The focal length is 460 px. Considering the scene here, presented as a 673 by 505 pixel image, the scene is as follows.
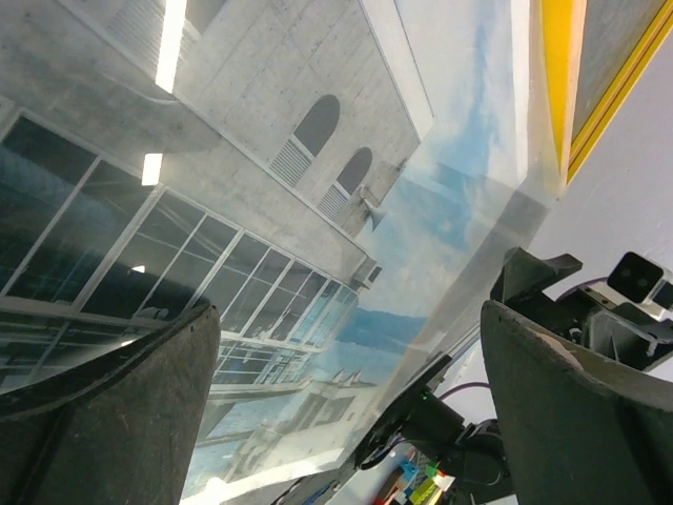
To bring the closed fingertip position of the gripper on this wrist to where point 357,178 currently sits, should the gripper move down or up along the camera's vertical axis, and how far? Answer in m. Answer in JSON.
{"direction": "up", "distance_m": 0.048}

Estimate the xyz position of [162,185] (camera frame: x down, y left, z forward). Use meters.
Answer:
(-0.016, 0.042, 0.110)

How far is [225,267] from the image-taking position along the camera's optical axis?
0.15 meters

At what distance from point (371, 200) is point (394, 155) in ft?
0.07

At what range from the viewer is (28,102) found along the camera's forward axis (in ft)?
0.26

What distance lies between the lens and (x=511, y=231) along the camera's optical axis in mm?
471

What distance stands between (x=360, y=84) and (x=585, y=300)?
37.8 cm

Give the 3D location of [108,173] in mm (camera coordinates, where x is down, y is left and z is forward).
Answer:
(-17, 48, 98)

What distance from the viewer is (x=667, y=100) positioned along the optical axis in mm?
564

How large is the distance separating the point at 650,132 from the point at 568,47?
0.44 m

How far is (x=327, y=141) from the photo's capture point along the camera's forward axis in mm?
150

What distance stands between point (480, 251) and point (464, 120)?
0.20 metres

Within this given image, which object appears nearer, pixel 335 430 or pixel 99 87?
pixel 99 87

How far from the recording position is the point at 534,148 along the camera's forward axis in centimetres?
35.8

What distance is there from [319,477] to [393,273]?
0.777 ft

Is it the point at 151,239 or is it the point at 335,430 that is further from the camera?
the point at 335,430

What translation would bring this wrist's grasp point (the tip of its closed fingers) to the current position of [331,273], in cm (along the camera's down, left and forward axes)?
(-1.0, 0.5, 5.6)

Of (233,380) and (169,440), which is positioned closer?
(169,440)

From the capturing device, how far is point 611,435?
0.07 meters

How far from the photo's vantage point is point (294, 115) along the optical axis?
0.432 ft

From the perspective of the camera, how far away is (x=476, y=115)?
0.771ft

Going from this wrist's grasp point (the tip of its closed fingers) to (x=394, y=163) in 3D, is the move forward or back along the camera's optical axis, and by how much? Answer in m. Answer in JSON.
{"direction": "forward", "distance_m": 0.045}

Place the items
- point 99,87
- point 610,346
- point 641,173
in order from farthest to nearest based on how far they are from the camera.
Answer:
point 641,173 > point 610,346 > point 99,87

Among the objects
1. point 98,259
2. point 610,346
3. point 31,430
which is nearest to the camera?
point 31,430

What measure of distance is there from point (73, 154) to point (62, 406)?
0.156ft

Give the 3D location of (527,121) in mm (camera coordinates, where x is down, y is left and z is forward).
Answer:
(-90, -131, 307)

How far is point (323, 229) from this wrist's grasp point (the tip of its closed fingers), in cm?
4.2
